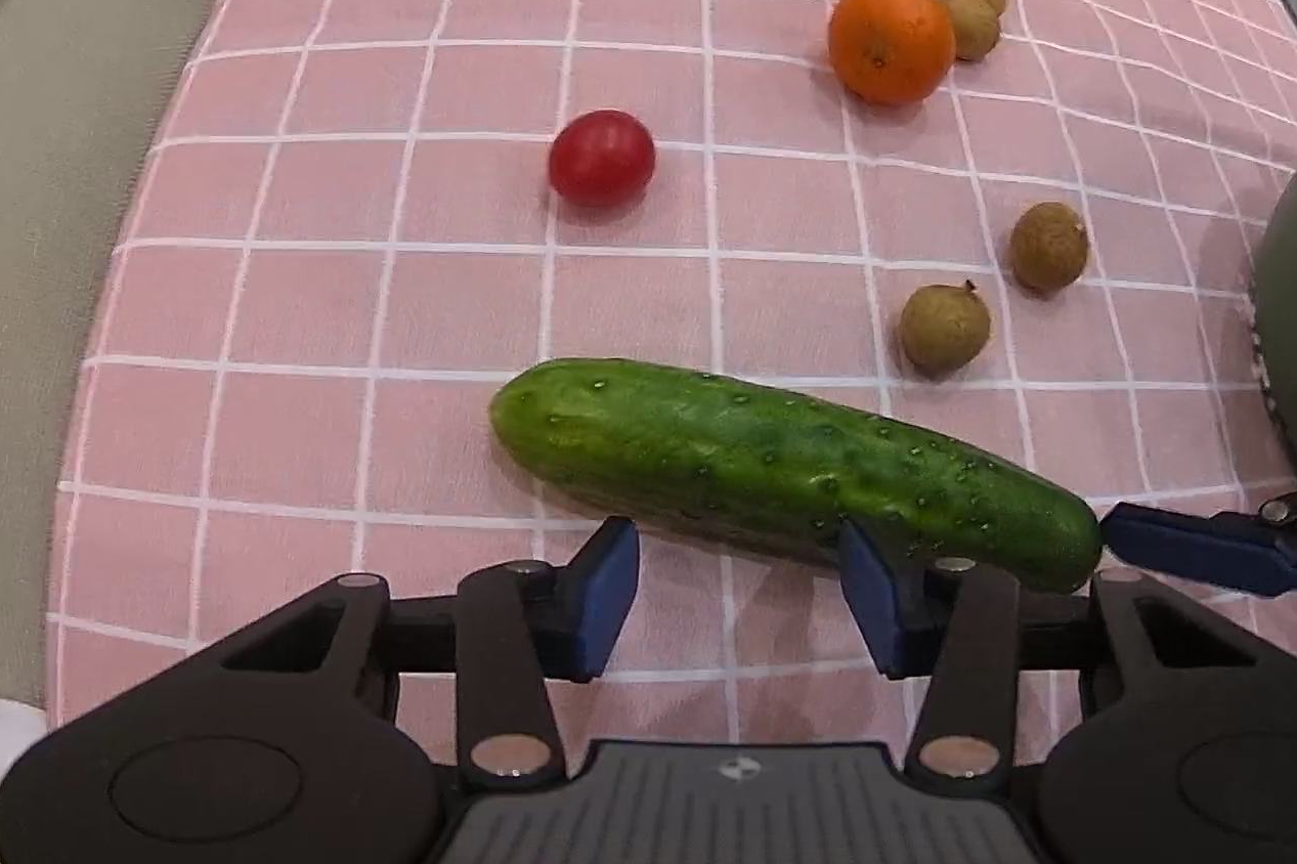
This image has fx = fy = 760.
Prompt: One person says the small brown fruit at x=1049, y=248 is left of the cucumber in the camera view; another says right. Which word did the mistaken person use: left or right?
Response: Left

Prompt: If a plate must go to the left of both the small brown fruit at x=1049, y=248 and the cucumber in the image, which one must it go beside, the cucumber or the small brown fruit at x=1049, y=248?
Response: The cucumber

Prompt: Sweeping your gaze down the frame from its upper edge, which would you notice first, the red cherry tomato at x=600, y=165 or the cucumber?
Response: The red cherry tomato

